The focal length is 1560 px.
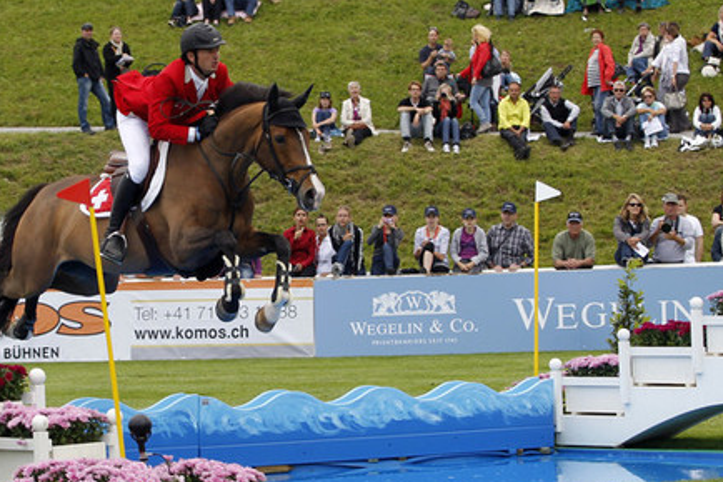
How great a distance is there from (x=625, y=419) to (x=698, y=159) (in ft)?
42.1

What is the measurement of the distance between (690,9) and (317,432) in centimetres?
1924

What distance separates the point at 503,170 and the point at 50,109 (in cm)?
918

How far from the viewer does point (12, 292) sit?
41.1ft

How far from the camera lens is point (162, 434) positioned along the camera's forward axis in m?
11.4

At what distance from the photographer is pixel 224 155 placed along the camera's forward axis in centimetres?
1109

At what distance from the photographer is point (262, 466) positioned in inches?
482

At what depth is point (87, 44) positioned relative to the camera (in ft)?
84.6

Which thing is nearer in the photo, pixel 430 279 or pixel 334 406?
pixel 334 406

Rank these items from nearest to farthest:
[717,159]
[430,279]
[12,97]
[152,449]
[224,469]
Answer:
[224,469], [152,449], [430,279], [717,159], [12,97]

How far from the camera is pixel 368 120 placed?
26.0m

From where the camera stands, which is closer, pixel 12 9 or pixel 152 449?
pixel 152 449

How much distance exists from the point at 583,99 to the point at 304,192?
18.1m

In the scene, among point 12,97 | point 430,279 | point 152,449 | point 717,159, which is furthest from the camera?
point 12,97

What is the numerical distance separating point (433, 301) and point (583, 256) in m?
1.99

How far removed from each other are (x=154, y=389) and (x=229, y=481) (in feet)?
24.7

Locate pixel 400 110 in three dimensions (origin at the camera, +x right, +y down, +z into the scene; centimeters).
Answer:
(65, -217, 2609)

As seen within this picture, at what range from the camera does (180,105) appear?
440 inches

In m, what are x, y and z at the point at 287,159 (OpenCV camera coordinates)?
(-0.51, -0.56, 10.70)

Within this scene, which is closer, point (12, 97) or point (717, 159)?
point (717, 159)

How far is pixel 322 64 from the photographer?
29086 mm

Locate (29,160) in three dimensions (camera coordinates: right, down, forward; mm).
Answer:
(-5772, -1389, 26942)

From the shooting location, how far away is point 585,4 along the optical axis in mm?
30016
